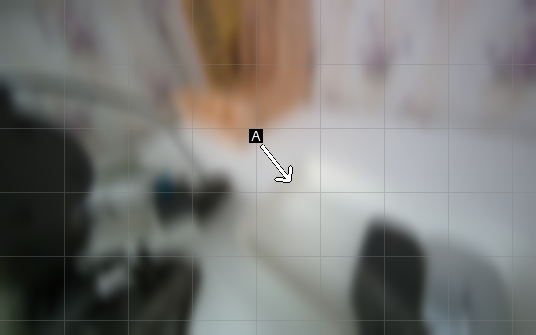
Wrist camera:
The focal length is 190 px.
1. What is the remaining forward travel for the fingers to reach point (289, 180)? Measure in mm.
~214 millimeters.
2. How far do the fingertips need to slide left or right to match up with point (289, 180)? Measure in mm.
32 millimeters right.
